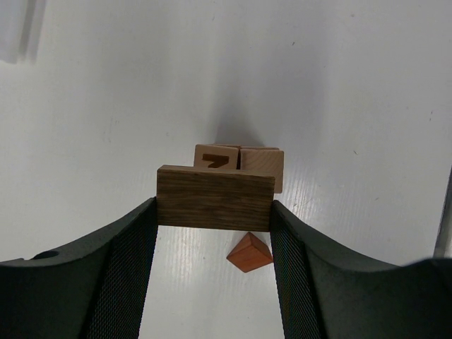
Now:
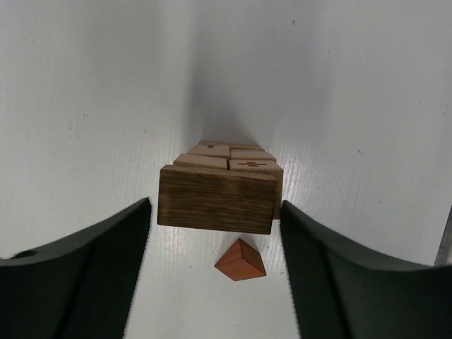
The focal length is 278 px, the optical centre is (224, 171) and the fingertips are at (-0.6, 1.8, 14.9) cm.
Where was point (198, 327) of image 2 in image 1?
[211, 318]
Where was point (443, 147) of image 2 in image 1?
[431, 148]
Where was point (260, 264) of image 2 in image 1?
[267, 251]
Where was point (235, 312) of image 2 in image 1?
[245, 303]
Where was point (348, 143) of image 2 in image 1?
[345, 144]
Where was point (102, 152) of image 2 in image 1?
[130, 154]
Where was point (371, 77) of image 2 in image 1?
[363, 87]
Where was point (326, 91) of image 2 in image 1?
[324, 99]
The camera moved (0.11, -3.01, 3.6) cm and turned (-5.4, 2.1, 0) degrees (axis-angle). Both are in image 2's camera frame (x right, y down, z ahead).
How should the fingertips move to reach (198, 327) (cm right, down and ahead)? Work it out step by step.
In image 1: (211, 318)
Lens distortion: small
Without the rotation = (211, 318) rotated by (5.4, -2.1, 0) degrees = (202, 286)
Shift in y = 286 − 327 = -41 px
Pixels from centre = 286 − 171 = 115 px
Depth = (focal length × move down − pixels from centre × move ahead) / shift = (278 × (-3.01) − 115 × 3.6) / (-41) = (-836.78 − 414) / (-41) = -1250.78 / (-41) = 30.5 cm
Right of the camera ≈ -2.9 cm
Down from the camera ≈ 17.4 cm
Offset = (right, down, depth) − fingertips = (-2.9, 17.4, 30.5) − (-0.6, 1.8, 14.9) = (-2.3, 15.6, 15.6) cm
Would the fingertips close on that exact spot? no
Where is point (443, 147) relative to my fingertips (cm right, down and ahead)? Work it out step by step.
In image 1: (431, 148)
Lens distortion: small
Without the rotation = (431, 148) rotated by (5.4, -2.1, 0) degrees = (418, 122)
Shift in x = 418 − 443 = -25 px
Pixels from centre = 418 − 224 = 194 px
Depth = (focal length × move right − pixels from centre × move ahead) / shift = (278 × 0.11 − 194 × 3.6) / (-25) = (30.58 − 698.4) / (-25) = -667.82 / (-25) = 26.7 cm
Right of the camera ≈ 21.3 cm
Down from the camera ≈ -2.4 cm
Offset = (right, down, depth) − fingertips = (21.3, -2.4, 26.7) − (-0.6, 1.8, 14.9) = (21.9, -4.2, 11.8) cm
Would the fingertips close on that exact spot? no
